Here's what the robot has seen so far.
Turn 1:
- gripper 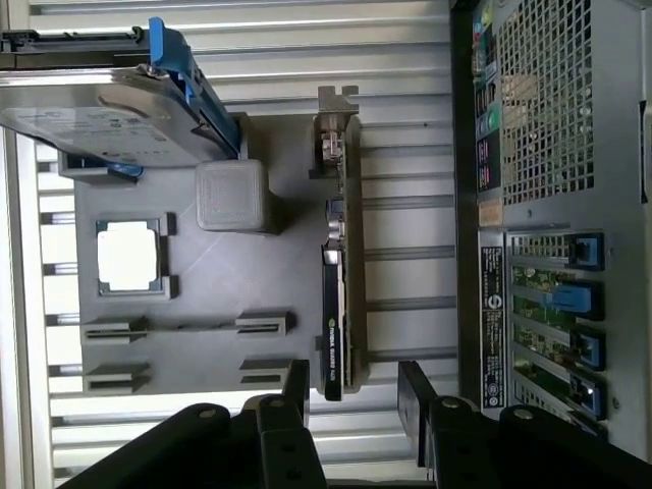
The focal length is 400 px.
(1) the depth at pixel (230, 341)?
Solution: 30.5 cm
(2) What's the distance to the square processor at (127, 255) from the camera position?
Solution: 28.7 cm
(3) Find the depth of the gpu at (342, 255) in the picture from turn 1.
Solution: 23.2 cm
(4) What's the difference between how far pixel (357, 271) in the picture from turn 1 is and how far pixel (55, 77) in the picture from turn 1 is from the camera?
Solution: 14.9 cm
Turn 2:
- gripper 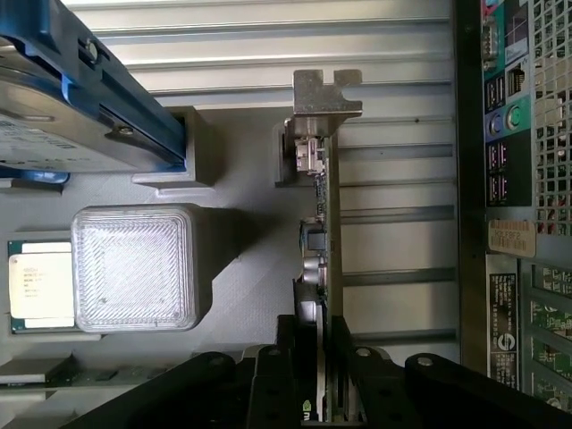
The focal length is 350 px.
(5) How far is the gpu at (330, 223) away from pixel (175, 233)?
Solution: 7.7 cm
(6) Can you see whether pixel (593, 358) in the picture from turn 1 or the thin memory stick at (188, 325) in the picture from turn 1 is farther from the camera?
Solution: the thin memory stick at (188, 325) in the picture from turn 1
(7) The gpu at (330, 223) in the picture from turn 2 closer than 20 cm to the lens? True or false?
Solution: true
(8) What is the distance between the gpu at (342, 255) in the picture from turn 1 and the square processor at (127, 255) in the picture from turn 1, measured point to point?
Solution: 16.2 cm
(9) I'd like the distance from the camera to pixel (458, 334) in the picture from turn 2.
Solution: 21.0 cm
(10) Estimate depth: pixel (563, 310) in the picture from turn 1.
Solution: 17.8 cm
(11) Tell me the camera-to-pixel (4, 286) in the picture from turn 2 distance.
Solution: 21.1 cm
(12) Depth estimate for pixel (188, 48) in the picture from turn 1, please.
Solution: 15.7 cm
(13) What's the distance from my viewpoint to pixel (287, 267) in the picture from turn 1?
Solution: 30.4 cm
